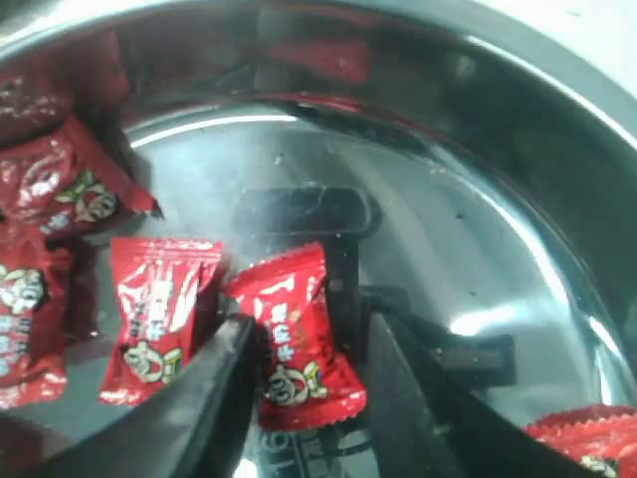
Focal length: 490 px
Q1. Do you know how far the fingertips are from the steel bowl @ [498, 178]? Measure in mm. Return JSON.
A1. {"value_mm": 63}

